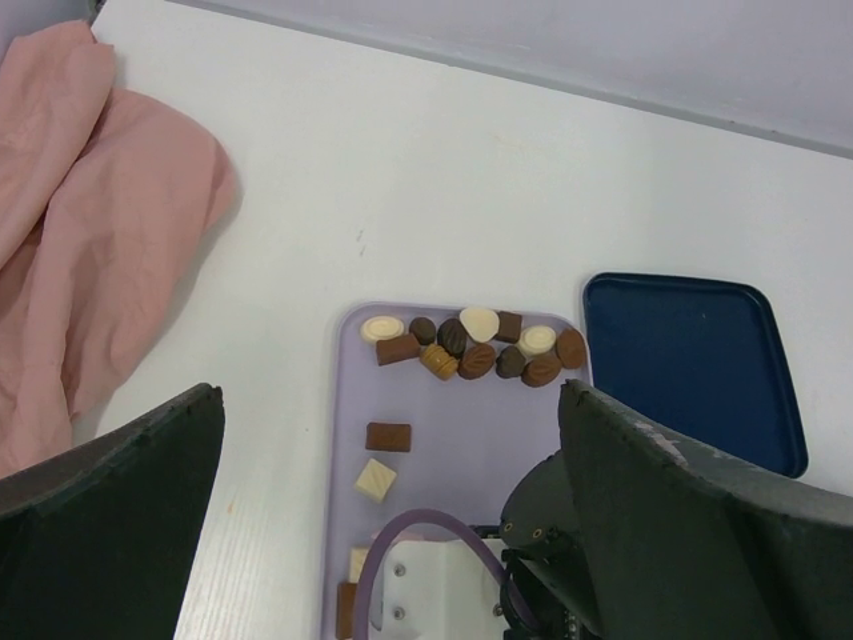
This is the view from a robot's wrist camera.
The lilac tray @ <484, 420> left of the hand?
no

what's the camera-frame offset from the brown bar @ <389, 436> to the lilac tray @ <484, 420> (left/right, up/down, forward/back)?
78 mm right, then 8 mm up, then 26 mm forward

